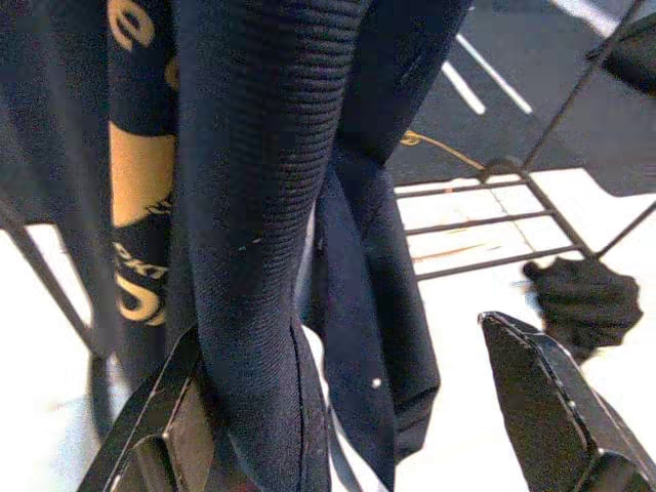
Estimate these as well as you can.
(1) What distance separates pixel (x=233, y=309) from the camera?
1: 36 mm
2: 73 mm
Solution: 2
(2) Need depth of the dark navy ribbed garment at (x=278, y=186) from the camera.
1: 38 mm
2: 63 mm
Solution: 2
(3) Which has the larger distance to the camera, pixel (x=287, y=224) or pixel (x=503, y=391)?
1: pixel (x=287, y=224)
2: pixel (x=503, y=391)
Solution: 2
(4) Camera-to-pixel (x=493, y=297) range?
1: 565 mm
2: 938 mm
Solution: 2
(5) In terms of distance from the camera, does pixel (x=192, y=376) exceed pixel (x=580, y=340)?
1: Yes
2: No
Solution: 2
(6) Depth reading at pixel (x=216, y=267)?
1: 132 mm
2: 73 mm
Solution: 2
(7) How far off is pixel (x=503, y=391) from the dark navy ribbed garment at (x=278, y=186)?
1: 75 mm
2: 42 mm
3: 13 mm
4: 24 mm
Solution: 1
